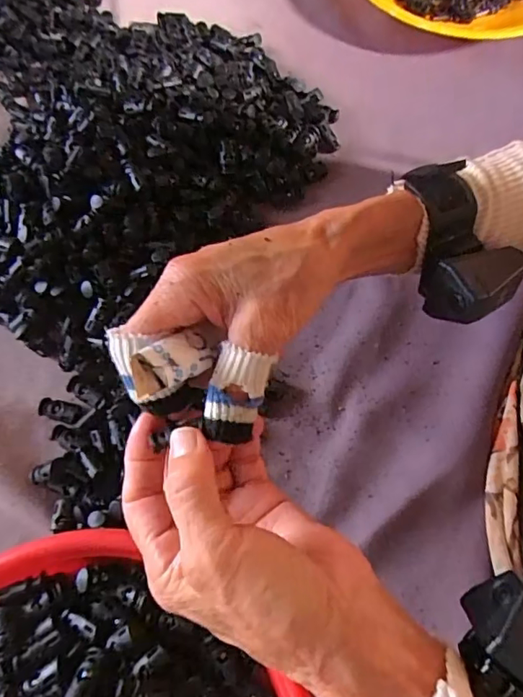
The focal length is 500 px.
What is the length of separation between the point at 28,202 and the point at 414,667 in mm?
377

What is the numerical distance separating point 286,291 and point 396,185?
11.4 cm

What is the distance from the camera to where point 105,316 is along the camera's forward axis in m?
0.366

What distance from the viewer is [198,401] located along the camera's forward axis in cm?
24.4

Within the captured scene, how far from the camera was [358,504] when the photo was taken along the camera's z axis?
340mm

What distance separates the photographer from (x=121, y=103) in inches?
15.65

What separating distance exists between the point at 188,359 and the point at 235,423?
0.035 m

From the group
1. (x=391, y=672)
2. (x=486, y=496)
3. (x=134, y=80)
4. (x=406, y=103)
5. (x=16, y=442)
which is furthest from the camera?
(x=406, y=103)

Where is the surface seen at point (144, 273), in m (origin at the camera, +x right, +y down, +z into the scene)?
(-0.083, -0.057, 0.378)

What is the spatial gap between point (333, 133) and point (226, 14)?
0.583 feet

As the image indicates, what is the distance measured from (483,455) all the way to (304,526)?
6.65 inches

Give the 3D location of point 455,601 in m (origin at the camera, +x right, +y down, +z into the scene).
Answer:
(0.126, 0.159, 0.320)

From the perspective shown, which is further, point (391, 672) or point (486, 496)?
point (486, 496)

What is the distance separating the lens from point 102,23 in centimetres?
45.8

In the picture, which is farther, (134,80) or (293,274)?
(134,80)

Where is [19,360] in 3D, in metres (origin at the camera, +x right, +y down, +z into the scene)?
(-0.172, 0.007, 0.383)

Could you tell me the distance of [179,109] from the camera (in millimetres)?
391

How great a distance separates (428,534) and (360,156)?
12.22 inches

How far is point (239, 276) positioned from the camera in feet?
0.731

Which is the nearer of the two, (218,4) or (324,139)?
(324,139)

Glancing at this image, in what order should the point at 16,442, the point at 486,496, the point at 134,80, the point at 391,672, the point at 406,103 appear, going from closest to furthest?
the point at 391,672, the point at 486,496, the point at 16,442, the point at 134,80, the point at 406,103

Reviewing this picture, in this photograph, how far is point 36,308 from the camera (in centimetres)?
37.2

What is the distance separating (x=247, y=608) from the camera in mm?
192
